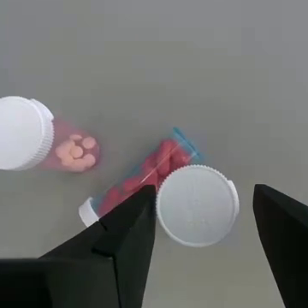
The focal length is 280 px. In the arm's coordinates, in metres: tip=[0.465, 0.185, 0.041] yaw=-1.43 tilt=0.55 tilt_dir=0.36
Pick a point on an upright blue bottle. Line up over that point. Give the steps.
Upright blue bottle: pixel (196, 203)
Spot straight below the gripper: (212, 200)
Error right in the image ≈ -0.004 m
Error up in the image ≈ -0.001 m
Image right, in the arm's axes = (cos(yaw), sin(yaw)) = (cos(-1.43), sin(-1.43)) = (0.140, -0.990)
Image up, in the arm's axes = (-sin(yaw), cos(yaw)) = (0.990, 0.140)
Move = error right * image right + error up * image up = -0.004 * (0.140, -0.990) + (-0.001) * (0.990, 0.140) = (-0.002, 0.004) m
Target = tip + move = (0.465, 0.185) + (-0.002, 0.004) = (0.463, 0.189) m
Distance to move = sqrt((-0.002)^2 + 0.004^2) = 0.004 m
Already lined up (within 0.02 m)? 0.004 < 0.02, so yes
